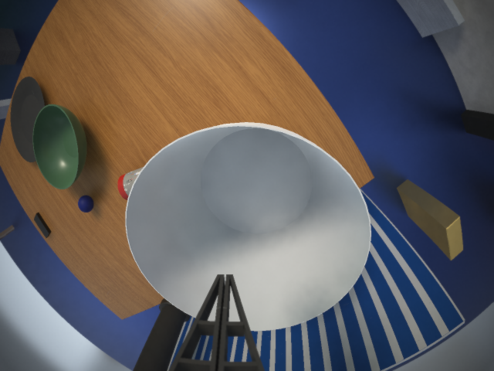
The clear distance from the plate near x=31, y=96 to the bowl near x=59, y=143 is 2 cm.
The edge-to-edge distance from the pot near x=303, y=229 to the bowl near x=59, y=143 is 22 cm.
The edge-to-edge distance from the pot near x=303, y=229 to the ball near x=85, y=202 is 26 cm.
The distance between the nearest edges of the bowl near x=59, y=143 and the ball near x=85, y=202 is 4 cm.
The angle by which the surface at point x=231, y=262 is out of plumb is 7 degrees.
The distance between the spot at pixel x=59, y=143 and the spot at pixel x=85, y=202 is 16 cm.
